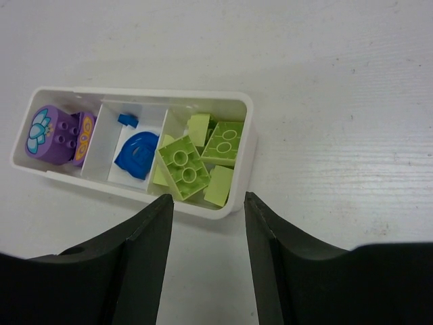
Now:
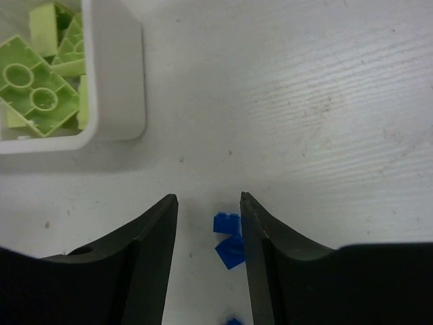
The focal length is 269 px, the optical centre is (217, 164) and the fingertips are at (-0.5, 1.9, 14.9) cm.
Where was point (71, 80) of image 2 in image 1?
[209, 166]
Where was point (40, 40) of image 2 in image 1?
[194, 135]
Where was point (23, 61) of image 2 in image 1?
[185, 149]
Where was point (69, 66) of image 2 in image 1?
[212, 159]
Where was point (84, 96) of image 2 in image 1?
[214, 179]
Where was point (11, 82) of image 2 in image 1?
[175, 161]
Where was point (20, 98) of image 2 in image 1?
[176, 171]
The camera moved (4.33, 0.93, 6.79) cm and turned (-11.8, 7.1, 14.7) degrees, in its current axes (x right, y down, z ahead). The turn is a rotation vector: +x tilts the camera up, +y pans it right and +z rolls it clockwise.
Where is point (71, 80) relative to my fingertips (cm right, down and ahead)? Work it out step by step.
In image 1: (209, 166)
Lens distortion: small
Corrected for the turn = (209, 166) rotated by (11.8, -7.1, -14.7) degrees = (169, 117)
Shift in x = 169 - 71 = 98 px
Pixels from centre = 169 - 217 = -48 px
Depth = (focal length × move right - pixels from centre × move ahead) / shift = (269 × 4.33 - (-48) × 6.79) / 98 = (1164.77 - (-325.92)) / 98 = 1490.69 / 98 = 15.2 cm
Right of the camera ≈ -8.4 cm
Down from the camera ≈ -4.8 cm
From the fingertips = (right, down, depth) - fingertips = (-8.4, -4.8, 15.2) - (-0.5, 1.9, 14.9) = (-7.9, -6.7, 0.3) cm
Between the fingers? no
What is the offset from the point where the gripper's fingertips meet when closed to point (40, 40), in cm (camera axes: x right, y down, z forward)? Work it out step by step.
In image 1: (194, 135)
Lens distortion: small
Corrected for the turn = (194, 135) rotated by (11.8, -7.1, -14.7) degrees = (144, 88)
Shift in x = 144 - 40 = 104 px
Pixels from centre = 144 - 217 = -73 px
Depth = (focal length × move right - pixels from centre × move ahead) / shift = (269 × 4.33 - (-73) × 6.79) / 104 = (1164.77 - (-495.67)) / 104 = 1660.44 / 104 = 16.0 cm
Right of the camera ≈ -10.7 cm
Down from the camera ≈ -7.5 cm
From the fingertips = (right, down, depth) - fingertips = (-10.7, -7.5, 16.0) - (-0.5, 1.9, 14.9) = (-10.2, -9.4, 1.1) cm
Between the fingers? no
